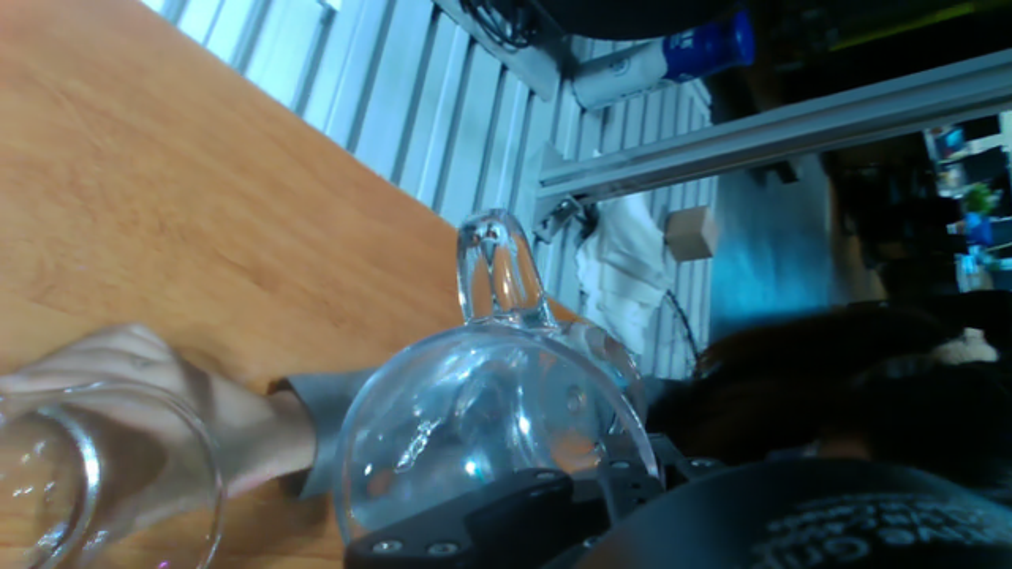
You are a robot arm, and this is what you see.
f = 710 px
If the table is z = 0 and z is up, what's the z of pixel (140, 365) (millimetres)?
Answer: approximately 17 mm
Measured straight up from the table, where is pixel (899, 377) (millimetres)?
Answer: approximately 278 mm
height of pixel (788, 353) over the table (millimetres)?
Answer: approximately 186 mm
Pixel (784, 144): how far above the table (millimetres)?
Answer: approximately 229 mm
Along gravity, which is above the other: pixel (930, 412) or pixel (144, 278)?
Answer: pixel (930, 412)
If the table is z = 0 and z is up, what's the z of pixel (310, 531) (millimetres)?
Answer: approximately 0 mm
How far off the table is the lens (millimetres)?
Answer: approximately 359 mm
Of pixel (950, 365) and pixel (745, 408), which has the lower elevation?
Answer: pixel (745, 408)
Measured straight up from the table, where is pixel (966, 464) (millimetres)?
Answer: approximately 318 mm
